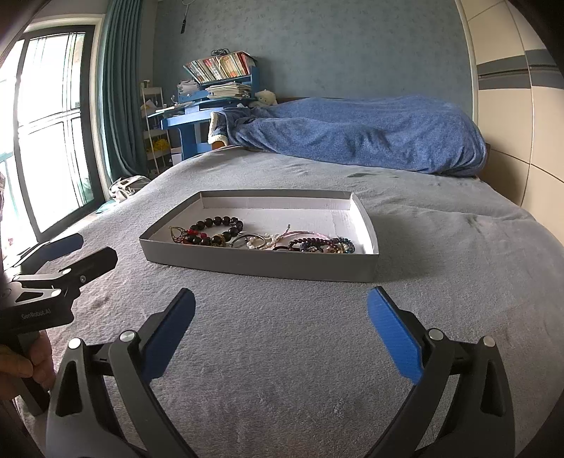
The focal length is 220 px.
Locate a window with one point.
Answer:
[46,140]

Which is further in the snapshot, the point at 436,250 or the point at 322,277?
the point at 436,250

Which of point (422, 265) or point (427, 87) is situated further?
point (427, 87)

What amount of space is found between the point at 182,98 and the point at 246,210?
1.853 metres

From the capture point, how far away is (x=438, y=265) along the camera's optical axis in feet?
0.733

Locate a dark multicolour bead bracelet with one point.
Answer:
[317,243]

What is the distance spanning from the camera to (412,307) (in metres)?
0.174

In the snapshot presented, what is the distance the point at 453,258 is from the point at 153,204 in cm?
58.4

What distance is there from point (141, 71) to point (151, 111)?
54.1 centimetres

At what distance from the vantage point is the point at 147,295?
20.2 cm

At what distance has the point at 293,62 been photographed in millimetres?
1366

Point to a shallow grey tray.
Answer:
(261, 270)

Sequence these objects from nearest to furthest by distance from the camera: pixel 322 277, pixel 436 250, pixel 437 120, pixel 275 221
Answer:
pixel 322 277 < pixel 436 250 < pixel 275 221 < pixel 437 120

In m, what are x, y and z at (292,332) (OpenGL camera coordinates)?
(0.011, -0.084, -0.167)

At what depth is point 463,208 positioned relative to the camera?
39.7 cm

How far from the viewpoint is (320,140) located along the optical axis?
2.963 feet

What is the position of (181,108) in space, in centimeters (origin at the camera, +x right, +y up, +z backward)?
(-75.9, 95.0, -136.1)

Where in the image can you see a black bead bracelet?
(217,223)

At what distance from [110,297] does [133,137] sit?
205.4 centimetres

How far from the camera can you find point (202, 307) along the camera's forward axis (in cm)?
19.2

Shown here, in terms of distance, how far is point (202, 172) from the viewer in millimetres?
664
